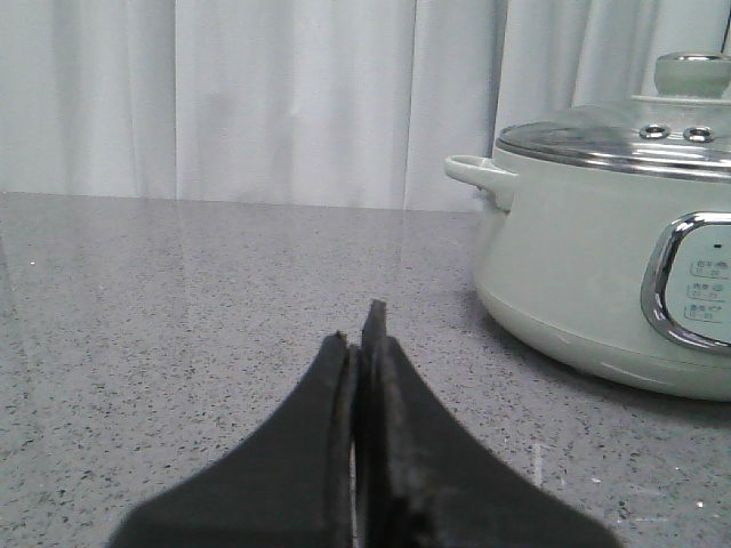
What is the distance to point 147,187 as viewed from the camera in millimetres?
775

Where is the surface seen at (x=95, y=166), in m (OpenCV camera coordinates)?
(-0.369, -0.112, 0.767)

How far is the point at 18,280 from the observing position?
46.6 cm

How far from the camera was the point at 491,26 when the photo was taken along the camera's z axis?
0.720 metres

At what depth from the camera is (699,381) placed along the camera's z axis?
0.982 ft

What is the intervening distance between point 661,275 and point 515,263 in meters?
0.087

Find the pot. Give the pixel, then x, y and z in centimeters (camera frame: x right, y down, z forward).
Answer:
(605, 263), at (13.0, 0.8, 30.6)

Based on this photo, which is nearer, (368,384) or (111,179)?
(368,384)

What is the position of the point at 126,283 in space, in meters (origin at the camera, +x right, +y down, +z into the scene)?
(-0.201, 0.029, 0.471)

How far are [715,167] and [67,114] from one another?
743 millimetres

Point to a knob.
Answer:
(693, 72)

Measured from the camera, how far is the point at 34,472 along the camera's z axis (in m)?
0.247

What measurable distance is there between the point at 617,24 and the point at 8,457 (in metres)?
0.772

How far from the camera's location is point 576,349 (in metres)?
0.327

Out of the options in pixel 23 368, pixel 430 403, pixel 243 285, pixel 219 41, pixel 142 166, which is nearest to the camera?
pixel 430 403

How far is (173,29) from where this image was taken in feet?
2.307

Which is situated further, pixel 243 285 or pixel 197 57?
pixel 197 57

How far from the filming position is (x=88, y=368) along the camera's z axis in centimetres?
33.5

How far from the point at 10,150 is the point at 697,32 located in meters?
0.911
